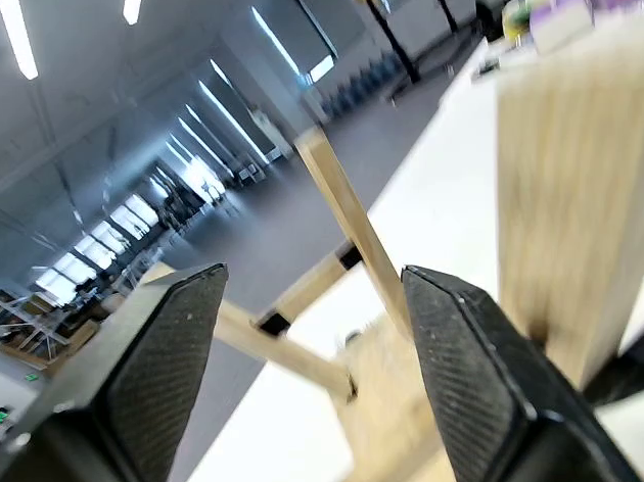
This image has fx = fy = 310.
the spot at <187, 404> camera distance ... 7.3 cm.
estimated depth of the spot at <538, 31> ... 63.6 cm.
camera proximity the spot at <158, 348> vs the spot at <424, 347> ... The spot at <158, 348>.
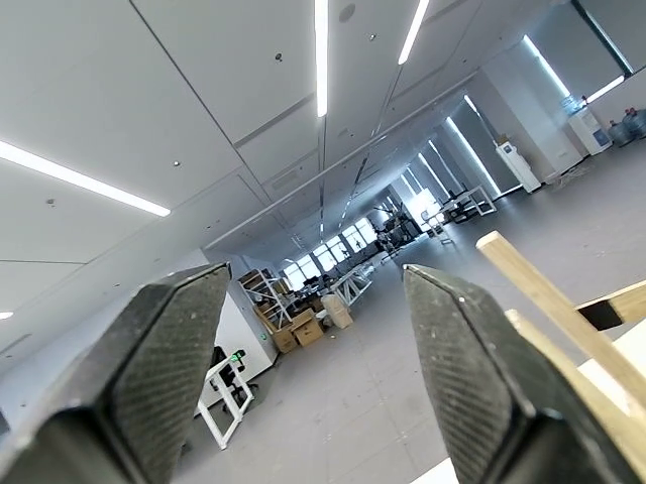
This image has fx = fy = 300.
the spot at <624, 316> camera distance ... 24.0 cm.
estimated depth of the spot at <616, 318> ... 24.3 cm.
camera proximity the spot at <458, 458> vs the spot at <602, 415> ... The spot at <458, 458>.
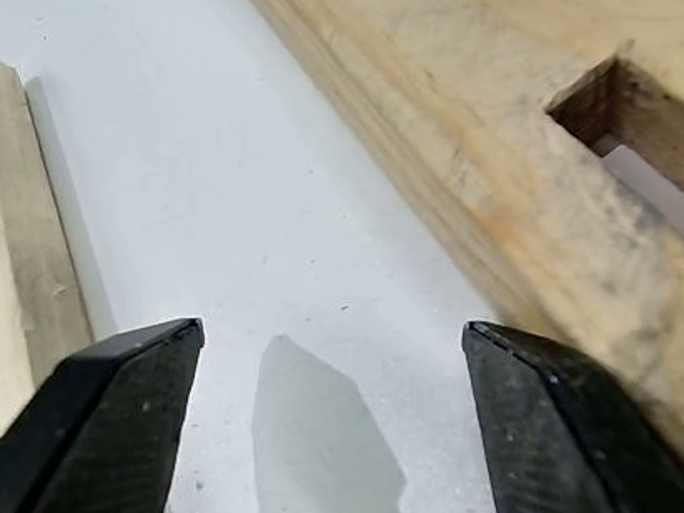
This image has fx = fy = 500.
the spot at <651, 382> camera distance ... 6.7 cm.
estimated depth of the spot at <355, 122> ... 12.5 cm.
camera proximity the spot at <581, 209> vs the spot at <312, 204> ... The spot at <581, 209>.
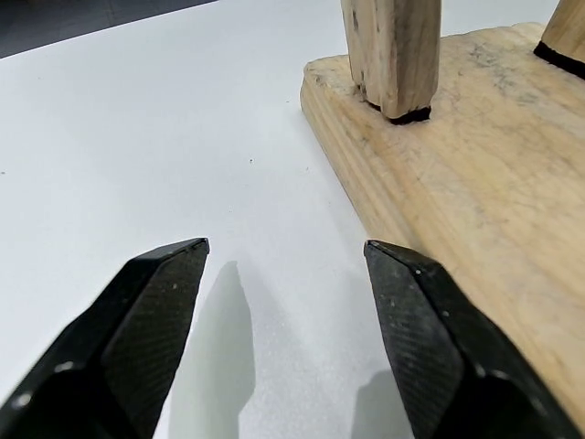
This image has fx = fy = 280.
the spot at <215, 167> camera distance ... 15.0 cm.
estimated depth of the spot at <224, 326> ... 10.3 cm.
